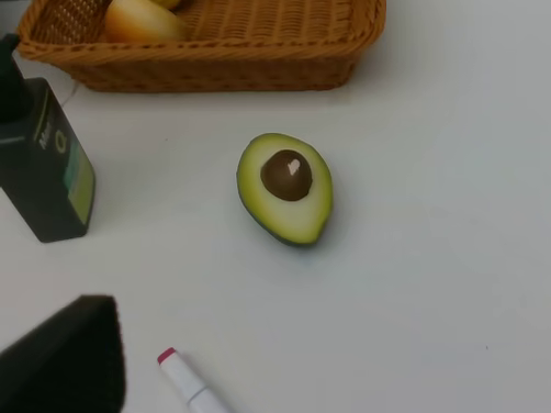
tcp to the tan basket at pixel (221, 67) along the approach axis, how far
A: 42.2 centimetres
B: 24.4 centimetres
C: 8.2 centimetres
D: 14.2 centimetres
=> A: 42.2 centimetres
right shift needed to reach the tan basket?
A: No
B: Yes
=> A: No
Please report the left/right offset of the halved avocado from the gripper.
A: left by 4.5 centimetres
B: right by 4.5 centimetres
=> A: left by 4.5 centimetres
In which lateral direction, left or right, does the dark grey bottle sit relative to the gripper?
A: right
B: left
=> B: left
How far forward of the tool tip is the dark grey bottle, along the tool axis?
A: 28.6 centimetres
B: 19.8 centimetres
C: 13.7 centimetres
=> A: 28.6 centimetres
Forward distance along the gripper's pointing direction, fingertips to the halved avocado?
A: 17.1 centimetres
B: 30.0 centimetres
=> B: 30.0 centimetres
